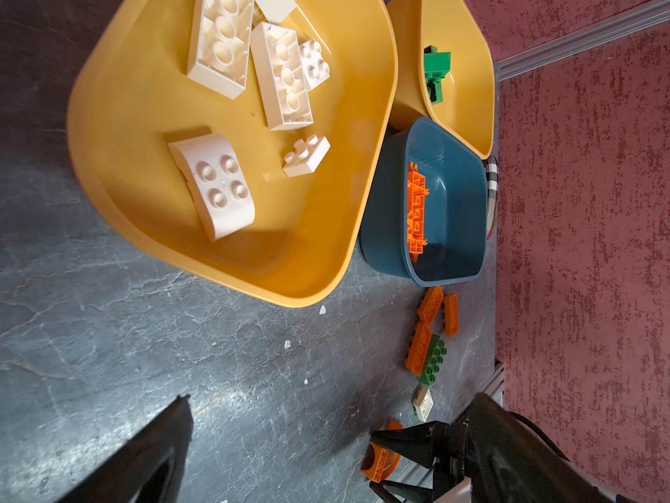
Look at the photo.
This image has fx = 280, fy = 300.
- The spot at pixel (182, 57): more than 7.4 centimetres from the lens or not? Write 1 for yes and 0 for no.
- 1
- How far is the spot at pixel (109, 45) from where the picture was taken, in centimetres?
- 10.4 centimetres
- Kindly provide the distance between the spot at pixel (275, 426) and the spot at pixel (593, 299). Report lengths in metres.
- 0.758 metres
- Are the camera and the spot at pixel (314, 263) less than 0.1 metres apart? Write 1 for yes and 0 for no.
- 0
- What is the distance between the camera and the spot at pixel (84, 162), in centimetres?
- 10.0 centimetres
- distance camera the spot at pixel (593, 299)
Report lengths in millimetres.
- 648 millimetres
